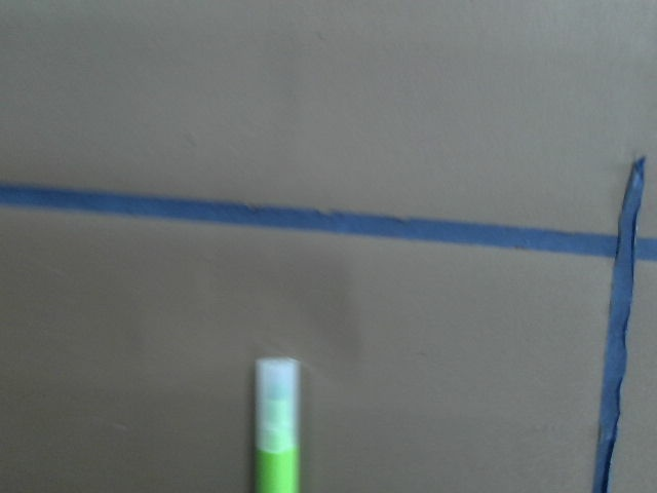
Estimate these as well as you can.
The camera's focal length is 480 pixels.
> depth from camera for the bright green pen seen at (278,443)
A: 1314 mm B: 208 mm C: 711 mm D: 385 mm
B: 208 mm
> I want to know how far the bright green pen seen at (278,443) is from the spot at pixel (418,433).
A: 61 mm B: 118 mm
A: 61 mm
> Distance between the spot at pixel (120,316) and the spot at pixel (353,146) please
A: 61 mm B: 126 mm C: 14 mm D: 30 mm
B: 126 mm
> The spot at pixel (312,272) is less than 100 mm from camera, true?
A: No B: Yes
A: No
